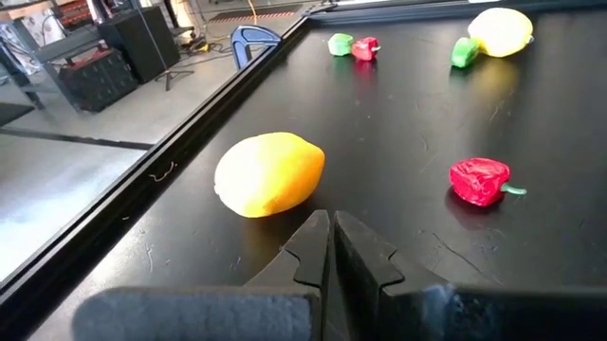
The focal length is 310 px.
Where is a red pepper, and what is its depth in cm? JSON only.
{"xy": [479, 175], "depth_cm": 20.0}
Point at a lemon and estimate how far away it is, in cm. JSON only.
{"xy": [268, 170], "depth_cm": 20.2}
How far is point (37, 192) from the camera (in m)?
1.860
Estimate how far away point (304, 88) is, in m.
0.391
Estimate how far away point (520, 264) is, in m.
0.172
